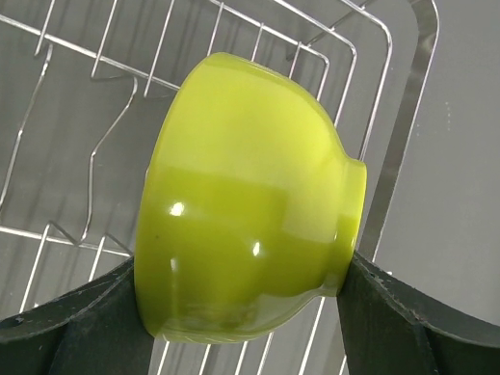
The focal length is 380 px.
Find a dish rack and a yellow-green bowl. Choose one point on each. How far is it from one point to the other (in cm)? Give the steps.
Dish rack: at (69, 70), depth ≈ 23.1 cm
Yellow-green bowl: at (253, 197), depth ≈ 10.2 cm
Offset in the image plane ≈ 14.0 cm
Depth offset = 23.1 - 10.2 = 12.9 cm
Total distance = sqrt(offset in the image plane^2 + depth offset^2) = sqrt(14.0^2 + 12.9^2) = 19.0 cm
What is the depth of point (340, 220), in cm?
11.6
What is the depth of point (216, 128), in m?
0.102
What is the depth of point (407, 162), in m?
0.358
